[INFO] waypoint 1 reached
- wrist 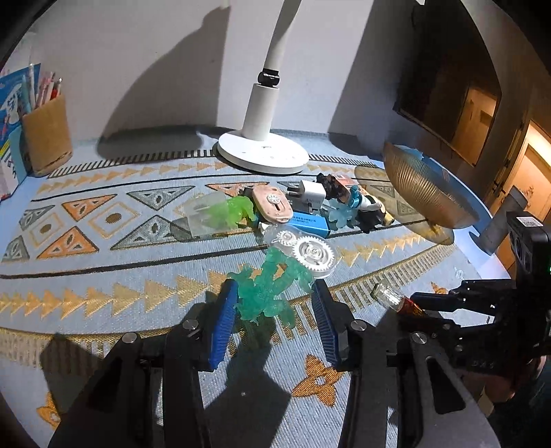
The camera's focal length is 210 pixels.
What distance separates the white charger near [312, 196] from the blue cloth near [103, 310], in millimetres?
239
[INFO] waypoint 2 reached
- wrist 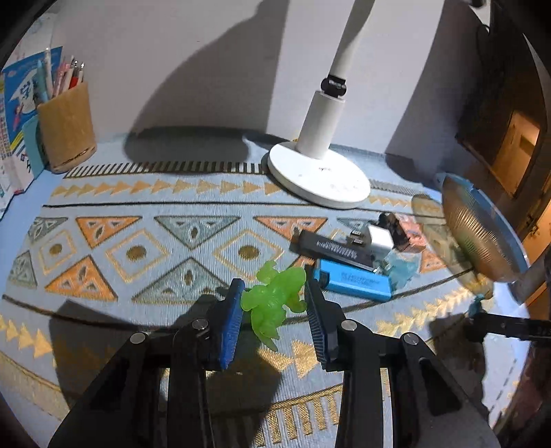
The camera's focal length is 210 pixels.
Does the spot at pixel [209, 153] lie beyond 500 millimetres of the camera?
no
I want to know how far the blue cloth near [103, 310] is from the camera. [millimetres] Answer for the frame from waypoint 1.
110
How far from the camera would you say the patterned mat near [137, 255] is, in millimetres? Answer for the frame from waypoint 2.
151
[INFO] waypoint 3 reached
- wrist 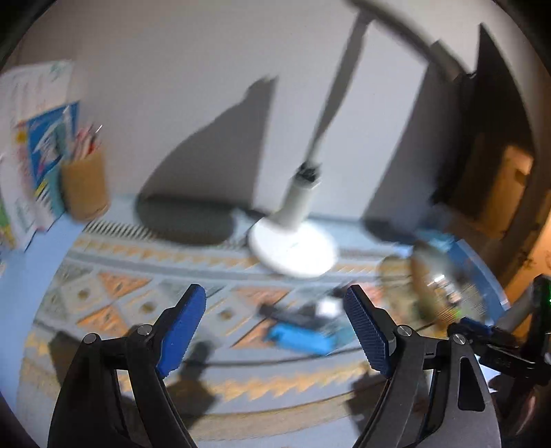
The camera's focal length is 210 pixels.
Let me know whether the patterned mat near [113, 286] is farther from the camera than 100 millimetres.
yes
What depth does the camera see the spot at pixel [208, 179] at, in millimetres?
379
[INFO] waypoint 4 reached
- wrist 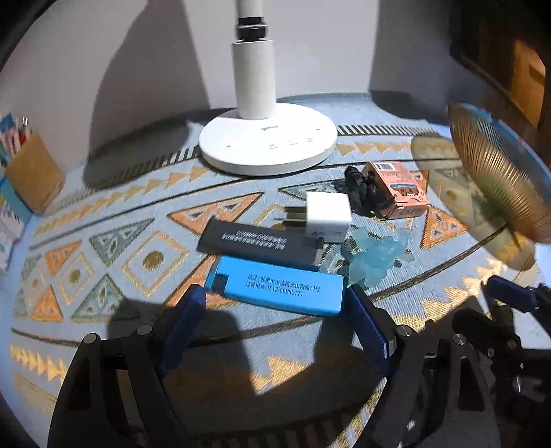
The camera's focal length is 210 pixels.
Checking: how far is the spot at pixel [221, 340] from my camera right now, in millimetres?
108
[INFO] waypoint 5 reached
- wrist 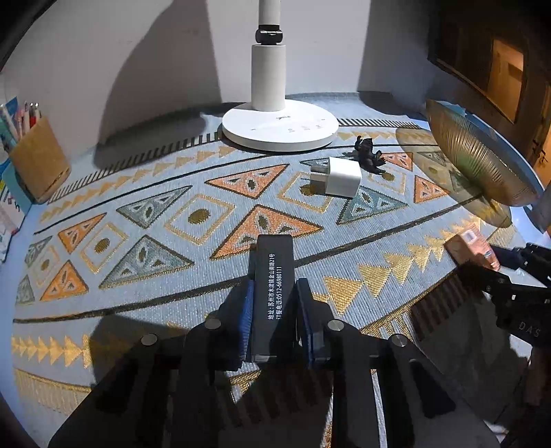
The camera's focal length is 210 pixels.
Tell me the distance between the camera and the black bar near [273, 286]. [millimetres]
115
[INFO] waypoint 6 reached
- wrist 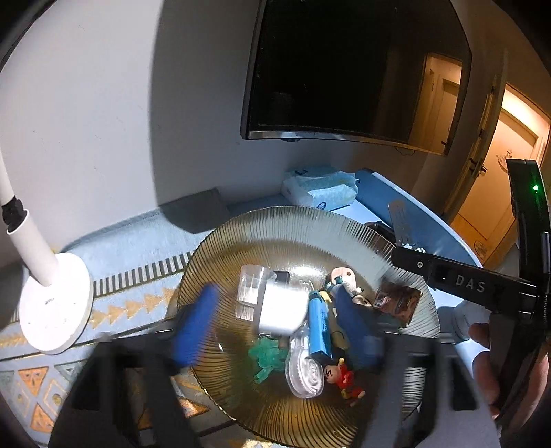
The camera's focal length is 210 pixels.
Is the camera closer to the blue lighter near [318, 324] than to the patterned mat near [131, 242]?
yes
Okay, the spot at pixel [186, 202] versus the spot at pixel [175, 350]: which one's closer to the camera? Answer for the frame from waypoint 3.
spot at pixel [175, 350]
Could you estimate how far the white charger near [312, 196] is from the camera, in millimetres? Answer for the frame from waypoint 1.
245
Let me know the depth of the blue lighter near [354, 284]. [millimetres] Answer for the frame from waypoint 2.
166
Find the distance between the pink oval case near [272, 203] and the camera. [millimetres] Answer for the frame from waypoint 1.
211
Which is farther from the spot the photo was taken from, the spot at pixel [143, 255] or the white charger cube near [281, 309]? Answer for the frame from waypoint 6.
spot at pixel [143, 255]
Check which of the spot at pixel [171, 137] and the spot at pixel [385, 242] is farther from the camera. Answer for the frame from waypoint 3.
spot at pixel [385, 242]
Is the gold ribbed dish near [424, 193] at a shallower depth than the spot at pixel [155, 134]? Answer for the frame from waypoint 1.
yes
